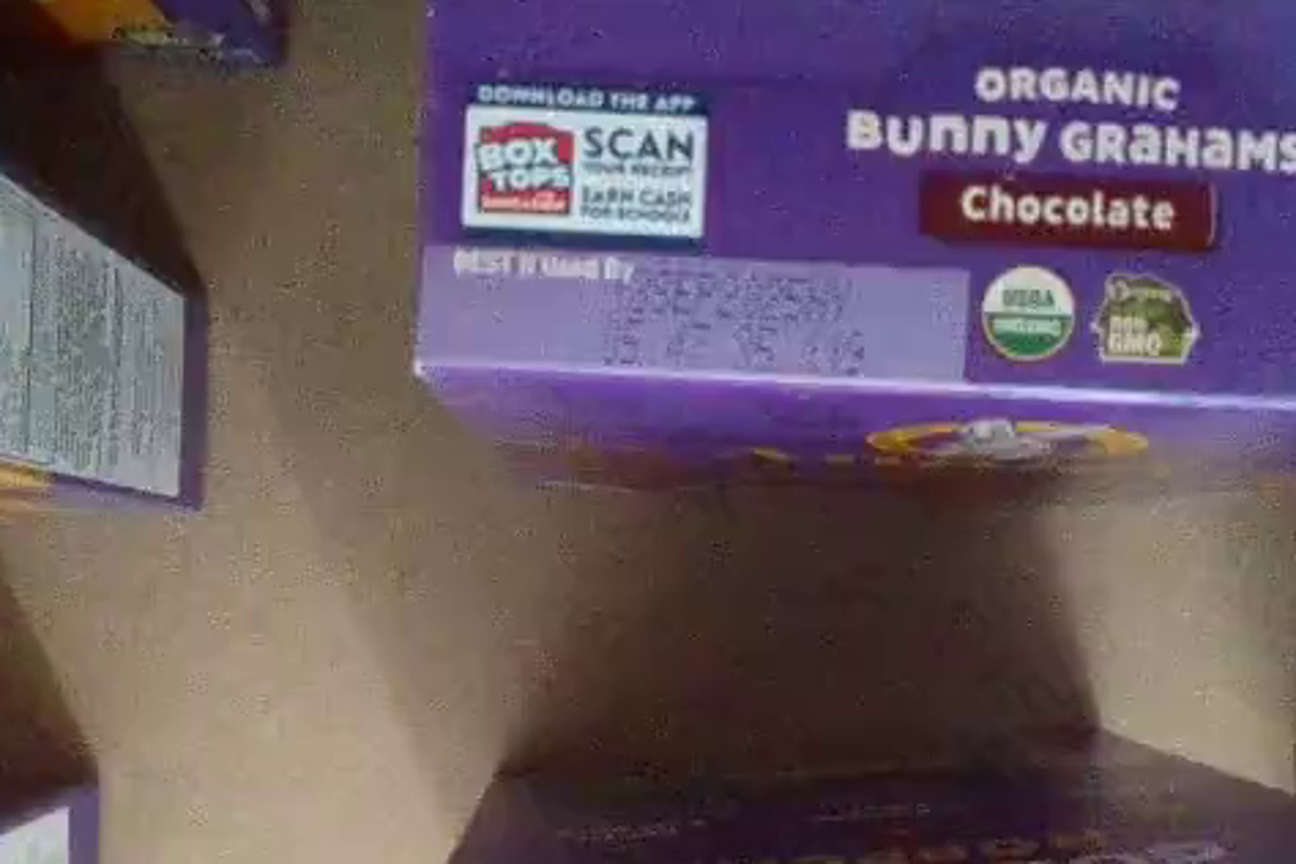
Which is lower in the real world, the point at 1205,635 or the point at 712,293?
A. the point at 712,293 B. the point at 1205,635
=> B
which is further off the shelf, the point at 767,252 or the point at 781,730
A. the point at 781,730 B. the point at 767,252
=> B
